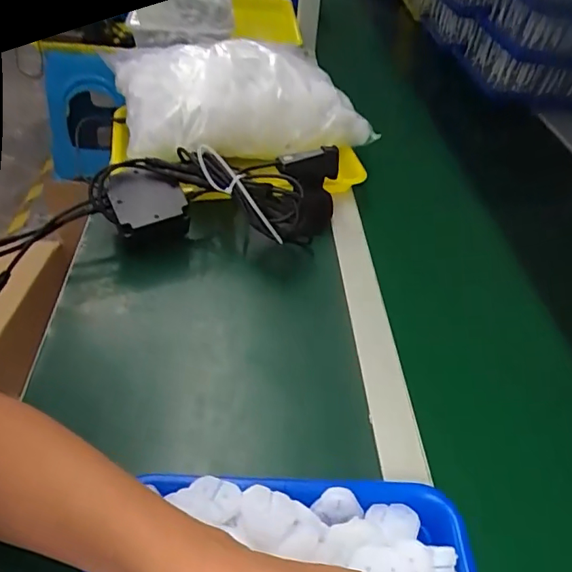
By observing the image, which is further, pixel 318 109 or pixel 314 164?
pixel 318 109

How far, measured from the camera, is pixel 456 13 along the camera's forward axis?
953 mm

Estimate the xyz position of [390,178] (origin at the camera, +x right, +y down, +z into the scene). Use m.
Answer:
(0.176, -0.181, 0.856)

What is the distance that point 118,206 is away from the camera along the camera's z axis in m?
0.56

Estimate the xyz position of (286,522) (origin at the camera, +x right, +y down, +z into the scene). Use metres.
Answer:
(0.000, 0.155, 0.333)

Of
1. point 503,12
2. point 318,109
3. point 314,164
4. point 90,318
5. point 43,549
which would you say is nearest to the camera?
point 43,549

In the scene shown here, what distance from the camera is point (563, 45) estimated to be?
0.81 meters

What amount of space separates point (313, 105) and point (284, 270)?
26.5 centimetres

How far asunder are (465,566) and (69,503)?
0.25m

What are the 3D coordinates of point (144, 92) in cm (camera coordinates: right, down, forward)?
(-19.1, -26.1, 68.4)

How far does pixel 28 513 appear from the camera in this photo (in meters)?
0.30

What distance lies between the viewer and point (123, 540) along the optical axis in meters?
0.26

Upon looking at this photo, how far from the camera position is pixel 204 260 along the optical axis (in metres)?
0.60

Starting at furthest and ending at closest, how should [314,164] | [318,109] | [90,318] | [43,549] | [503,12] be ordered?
[503,12]
[318,109]
[314,164]
[90,318]
[43,549]

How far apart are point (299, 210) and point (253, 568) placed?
1.299 ft

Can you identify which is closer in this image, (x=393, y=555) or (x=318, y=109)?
(x=393, y=555)

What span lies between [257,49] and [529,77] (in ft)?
1.62

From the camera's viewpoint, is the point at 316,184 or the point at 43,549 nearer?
the point at 43,549

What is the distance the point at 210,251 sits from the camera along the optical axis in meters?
0.60

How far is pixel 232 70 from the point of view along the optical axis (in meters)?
0.69

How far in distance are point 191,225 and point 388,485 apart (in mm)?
391

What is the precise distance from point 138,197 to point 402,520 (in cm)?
41.7

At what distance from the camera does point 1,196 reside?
81.69 inches
